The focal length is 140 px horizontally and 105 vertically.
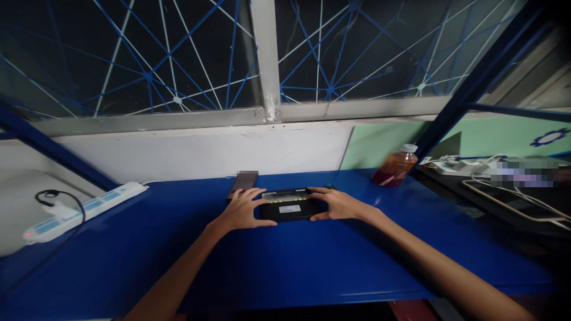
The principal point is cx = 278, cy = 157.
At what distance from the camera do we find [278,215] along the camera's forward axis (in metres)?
0.35

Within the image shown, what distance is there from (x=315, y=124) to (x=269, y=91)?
0.19 metres

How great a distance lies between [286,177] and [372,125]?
36.6 cm

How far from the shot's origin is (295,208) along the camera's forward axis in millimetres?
362

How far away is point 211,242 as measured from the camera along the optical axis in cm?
26.7

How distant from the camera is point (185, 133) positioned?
0.44 metres

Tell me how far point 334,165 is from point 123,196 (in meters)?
0.76

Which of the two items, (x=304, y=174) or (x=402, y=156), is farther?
(x=304, y=174)

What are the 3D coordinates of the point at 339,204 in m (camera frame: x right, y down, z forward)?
(0.136, 0.138, 0.304)

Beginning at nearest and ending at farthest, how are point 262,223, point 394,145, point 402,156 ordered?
point 262,223, point 402,156, point 394,145

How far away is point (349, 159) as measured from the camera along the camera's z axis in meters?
0.51

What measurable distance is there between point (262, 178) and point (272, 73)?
432 mm

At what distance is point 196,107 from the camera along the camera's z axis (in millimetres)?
431

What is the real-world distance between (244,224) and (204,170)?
0.32 meters

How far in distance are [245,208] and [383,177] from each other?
42.4cm

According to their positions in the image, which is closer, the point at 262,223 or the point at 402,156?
the point at 262,223

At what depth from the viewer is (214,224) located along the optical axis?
290mm

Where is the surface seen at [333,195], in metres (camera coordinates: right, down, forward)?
(0.131, 0.119, 0.322)

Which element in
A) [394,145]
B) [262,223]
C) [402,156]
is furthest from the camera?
[394,145]

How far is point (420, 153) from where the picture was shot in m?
0.47

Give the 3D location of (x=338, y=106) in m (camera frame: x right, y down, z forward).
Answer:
(0.210, -0.234, 0.476)

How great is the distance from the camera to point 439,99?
0.49 m
